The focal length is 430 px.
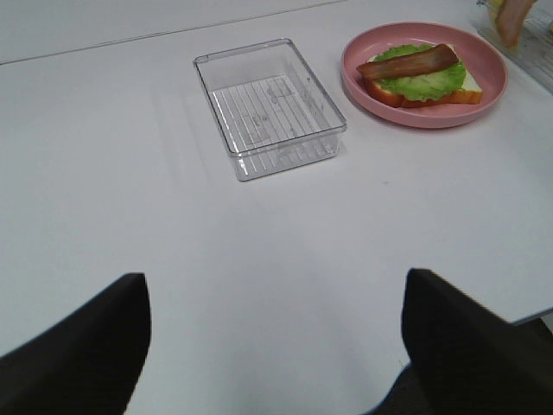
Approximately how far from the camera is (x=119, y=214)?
0.45 m

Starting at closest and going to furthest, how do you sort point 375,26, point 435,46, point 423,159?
point 423,159 → point 435,46 → point 375,26

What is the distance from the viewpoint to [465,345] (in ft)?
0.29

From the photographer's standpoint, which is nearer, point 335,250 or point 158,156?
point 335,250

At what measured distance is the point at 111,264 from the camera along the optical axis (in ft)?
1.33

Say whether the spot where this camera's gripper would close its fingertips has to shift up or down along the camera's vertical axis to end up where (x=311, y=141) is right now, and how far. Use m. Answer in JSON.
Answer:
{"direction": "up", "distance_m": 0.083}

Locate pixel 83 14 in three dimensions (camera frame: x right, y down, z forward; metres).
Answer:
(-0.319, -0.290, 0.717)

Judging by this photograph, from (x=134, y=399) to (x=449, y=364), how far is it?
0.30 meters

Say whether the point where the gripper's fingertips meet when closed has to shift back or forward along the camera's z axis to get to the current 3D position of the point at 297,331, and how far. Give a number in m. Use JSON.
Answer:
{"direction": "forward", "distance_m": 0.241}

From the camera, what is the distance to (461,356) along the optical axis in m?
0.09

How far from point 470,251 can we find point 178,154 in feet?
1.08

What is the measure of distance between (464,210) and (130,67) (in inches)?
18.93

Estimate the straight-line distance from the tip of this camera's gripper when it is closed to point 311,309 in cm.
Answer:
26.6

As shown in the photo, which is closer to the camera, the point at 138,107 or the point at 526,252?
the point at 526,252

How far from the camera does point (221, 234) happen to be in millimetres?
427

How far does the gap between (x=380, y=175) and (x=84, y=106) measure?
0.39m

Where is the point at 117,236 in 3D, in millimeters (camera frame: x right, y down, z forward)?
(-158, 48, 428)

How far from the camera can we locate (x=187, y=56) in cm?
63.3

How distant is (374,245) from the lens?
0.42 metres

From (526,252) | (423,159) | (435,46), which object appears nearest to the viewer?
(526,252)

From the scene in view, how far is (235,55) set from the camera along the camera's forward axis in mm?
561

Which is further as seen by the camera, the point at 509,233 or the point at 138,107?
the point at 138,107

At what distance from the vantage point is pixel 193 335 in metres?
0.36

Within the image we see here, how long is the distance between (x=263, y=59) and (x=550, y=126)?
368 millimetres

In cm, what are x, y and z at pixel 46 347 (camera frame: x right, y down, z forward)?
(-4.2, 2.9, 8.0)

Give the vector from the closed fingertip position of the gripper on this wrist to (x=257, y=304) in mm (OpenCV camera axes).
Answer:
(-15, 71, 257)

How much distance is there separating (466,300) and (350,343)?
27.6 centimetres
